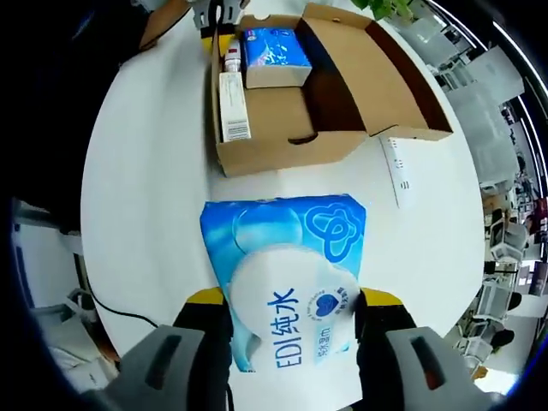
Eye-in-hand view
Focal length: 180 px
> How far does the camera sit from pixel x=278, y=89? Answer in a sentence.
The z-distance from the camera to pixel x=278, y=89 is 25.2 centimeters.
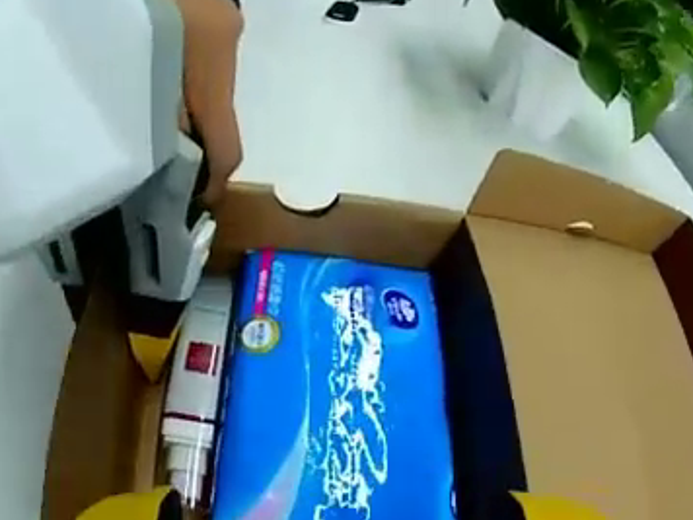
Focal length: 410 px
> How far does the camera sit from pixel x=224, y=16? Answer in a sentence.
The z-distance from the camera to pixel x=224, y=16 is 13.1 centimeters.
